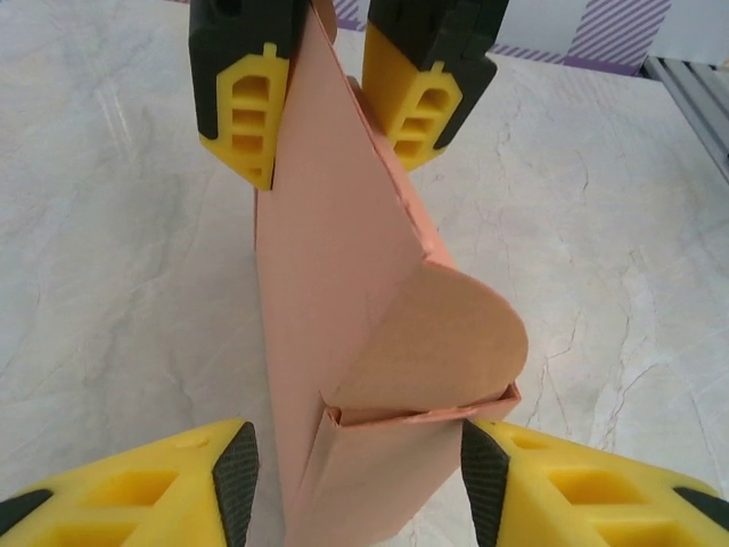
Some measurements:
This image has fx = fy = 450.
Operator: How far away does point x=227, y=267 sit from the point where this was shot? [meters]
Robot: Close to 0.243 m.
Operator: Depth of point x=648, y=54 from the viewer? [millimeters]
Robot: Around 531 mm.
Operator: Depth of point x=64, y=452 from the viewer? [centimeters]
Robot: 17.1 cm, roughly.
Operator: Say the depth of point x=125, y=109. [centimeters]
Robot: The camera is 34.6 cm from point x=125, y=109.
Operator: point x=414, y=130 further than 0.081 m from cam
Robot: Yes.
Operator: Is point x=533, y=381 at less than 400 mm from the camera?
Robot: Yes.
